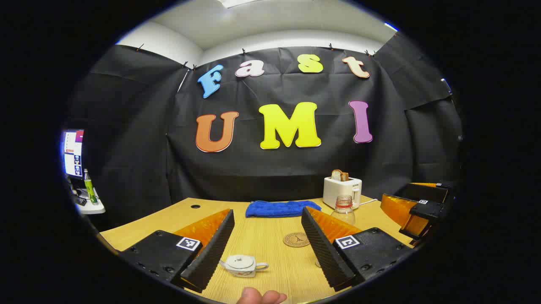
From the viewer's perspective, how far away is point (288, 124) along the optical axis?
74.0 cm

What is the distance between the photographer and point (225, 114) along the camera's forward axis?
80.8cm

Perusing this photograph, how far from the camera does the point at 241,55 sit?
867 mm

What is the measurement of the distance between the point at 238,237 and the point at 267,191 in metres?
0.38

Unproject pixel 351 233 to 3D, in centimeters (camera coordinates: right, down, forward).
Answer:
(6.8, 7.4, 7.8)

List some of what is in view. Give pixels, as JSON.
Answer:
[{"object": "reddish neck band", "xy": [343, 206]}]

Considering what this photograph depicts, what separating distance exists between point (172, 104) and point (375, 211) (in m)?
1.50

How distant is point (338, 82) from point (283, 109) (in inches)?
18.43

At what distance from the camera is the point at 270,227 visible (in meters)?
0.43

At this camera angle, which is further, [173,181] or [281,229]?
[173,181]

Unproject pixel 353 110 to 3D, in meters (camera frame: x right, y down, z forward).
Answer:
(0.513, -0.311, 0.670)

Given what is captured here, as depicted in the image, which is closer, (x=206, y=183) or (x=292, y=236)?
(x=292, y=236)

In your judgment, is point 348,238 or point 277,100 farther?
point 277,100

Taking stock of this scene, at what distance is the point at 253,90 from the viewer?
0.79 metres

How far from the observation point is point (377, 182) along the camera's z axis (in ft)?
1.92

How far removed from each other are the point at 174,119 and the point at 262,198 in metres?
0.89

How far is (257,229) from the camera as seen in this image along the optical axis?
0.42 m

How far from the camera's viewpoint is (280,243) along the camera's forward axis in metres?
0.32
